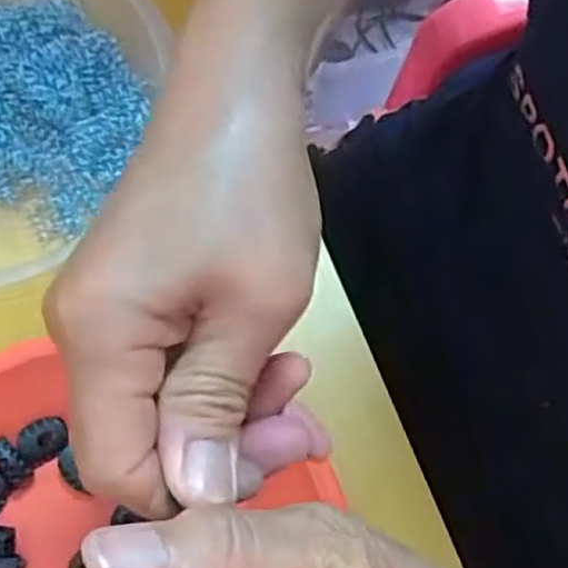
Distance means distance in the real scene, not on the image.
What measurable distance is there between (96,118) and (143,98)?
2.5 centimetres

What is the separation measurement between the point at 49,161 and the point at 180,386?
0.204 metres

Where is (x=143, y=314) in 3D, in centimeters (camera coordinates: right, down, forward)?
(-3.5, 0.8, 18.7)

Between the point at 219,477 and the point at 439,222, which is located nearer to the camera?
the point at 219,477

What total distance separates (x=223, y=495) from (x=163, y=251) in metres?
0.063

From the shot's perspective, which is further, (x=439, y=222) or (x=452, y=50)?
(x=452, y=50)

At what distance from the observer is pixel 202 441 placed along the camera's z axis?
0.642 ft

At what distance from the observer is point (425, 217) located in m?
0.406

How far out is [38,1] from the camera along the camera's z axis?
37.9 cm

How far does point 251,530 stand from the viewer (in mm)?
182

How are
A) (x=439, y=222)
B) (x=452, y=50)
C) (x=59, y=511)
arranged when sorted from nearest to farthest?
(x=59, y=511), (x=439, y=222), (x=452, y=50)

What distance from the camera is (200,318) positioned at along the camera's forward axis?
0.660 ft

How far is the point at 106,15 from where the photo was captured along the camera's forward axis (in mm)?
376

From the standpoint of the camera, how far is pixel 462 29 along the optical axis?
472 mm

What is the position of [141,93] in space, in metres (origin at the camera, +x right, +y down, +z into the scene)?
(-0.070, -0.092, 0.371)

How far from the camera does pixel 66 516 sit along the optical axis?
314 millimetres

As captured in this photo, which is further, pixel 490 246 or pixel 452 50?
pixel 452 50

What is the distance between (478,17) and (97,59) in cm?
23.0

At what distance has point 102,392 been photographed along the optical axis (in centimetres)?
18.5

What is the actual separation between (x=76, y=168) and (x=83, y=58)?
56mm

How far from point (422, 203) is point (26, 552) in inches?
10.05

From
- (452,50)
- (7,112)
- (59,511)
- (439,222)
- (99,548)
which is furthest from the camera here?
(452,50)

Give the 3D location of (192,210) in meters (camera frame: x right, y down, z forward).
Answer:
(-0.023, -0.018, 0.189)
